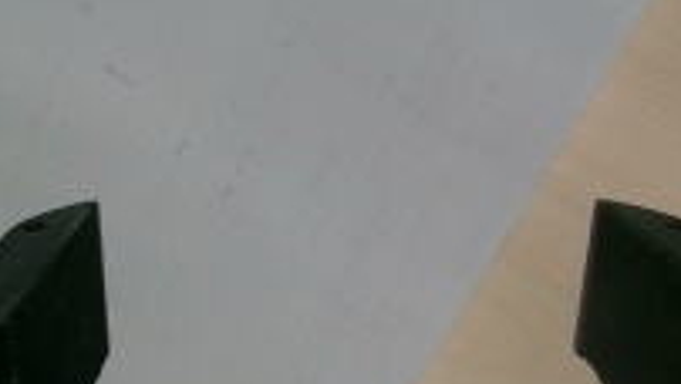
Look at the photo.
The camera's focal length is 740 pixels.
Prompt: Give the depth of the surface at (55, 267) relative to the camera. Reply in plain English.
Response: That's 8.3 centimetres.

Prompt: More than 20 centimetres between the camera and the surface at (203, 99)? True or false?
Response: true

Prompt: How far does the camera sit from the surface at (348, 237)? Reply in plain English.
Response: It's about 32.4 centimetres away.

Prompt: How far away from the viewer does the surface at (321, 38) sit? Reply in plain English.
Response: About 31.3 centimetres from the camera.

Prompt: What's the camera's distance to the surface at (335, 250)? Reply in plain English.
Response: It's about 32.4 centimetres away.

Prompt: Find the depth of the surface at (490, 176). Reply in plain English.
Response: Roughly 32.7 centimetres from the viewpoint.

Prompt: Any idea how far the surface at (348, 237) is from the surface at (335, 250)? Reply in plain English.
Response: Just about 0.8 centimetres.

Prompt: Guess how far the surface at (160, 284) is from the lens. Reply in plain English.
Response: Somewhere near 31.8 centimetres.

